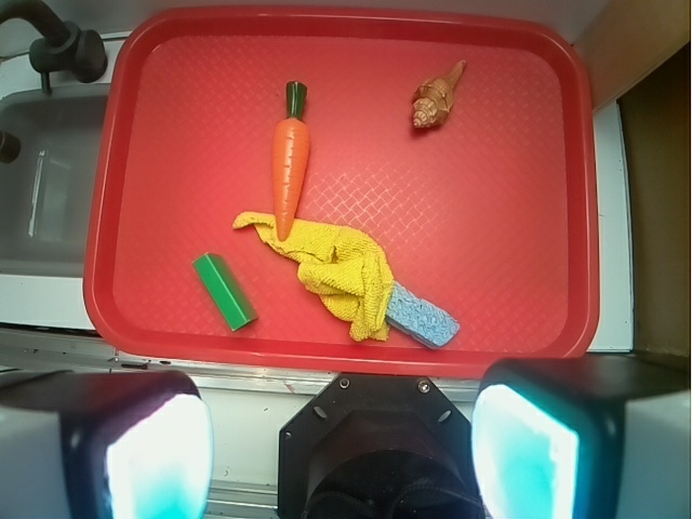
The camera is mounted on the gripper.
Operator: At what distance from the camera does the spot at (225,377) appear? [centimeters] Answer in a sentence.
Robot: It's 28 centimeters away.
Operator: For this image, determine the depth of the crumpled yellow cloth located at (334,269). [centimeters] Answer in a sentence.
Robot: That's 25 centimeters.
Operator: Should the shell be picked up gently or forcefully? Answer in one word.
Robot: Gently
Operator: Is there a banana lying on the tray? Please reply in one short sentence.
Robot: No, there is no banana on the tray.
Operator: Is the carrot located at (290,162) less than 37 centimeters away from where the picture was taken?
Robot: Yes.
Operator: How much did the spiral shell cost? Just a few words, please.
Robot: Can't tell from the photo.
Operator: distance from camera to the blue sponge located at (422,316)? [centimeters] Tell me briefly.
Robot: Somewhere near 26 centimeters.
